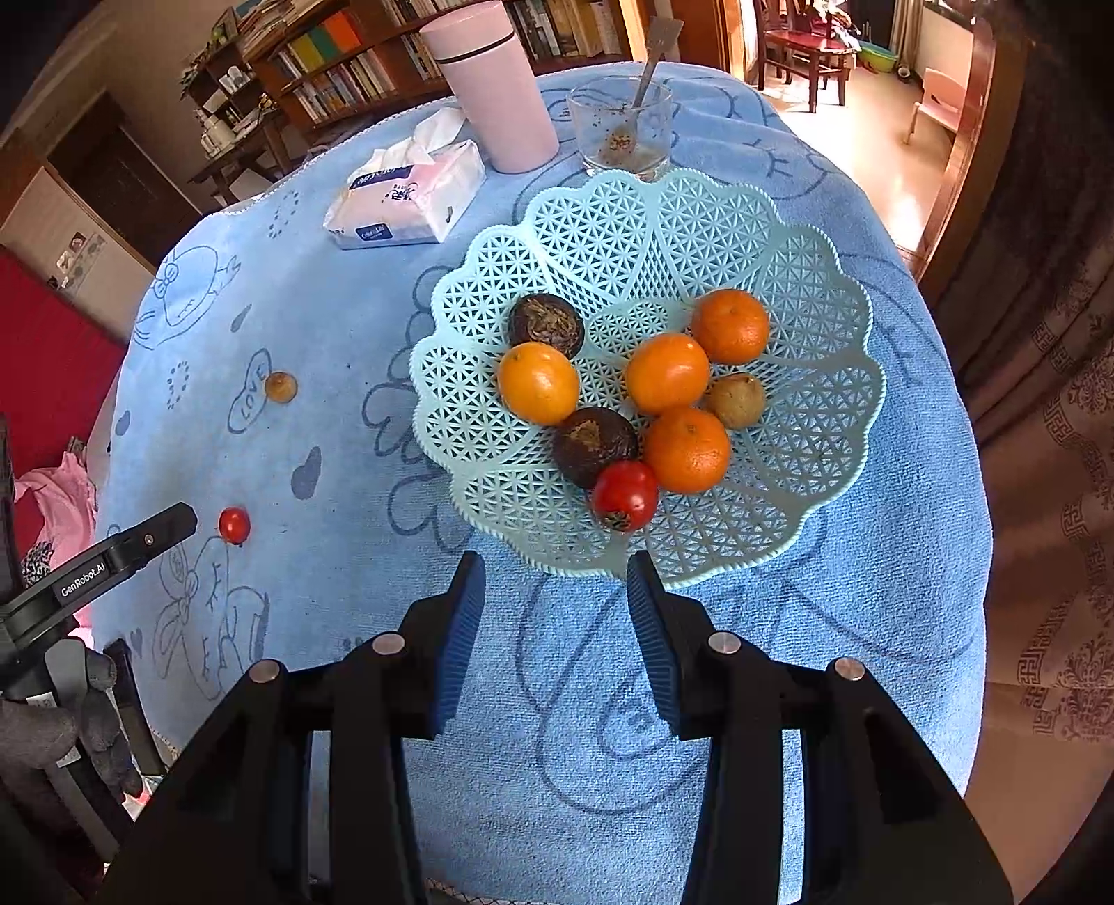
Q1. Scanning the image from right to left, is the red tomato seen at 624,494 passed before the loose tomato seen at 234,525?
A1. yes

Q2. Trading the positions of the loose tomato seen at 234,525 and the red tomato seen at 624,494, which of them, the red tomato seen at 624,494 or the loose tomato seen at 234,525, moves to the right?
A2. the loose tomato

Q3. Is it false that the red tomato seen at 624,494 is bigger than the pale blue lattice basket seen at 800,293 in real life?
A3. yes

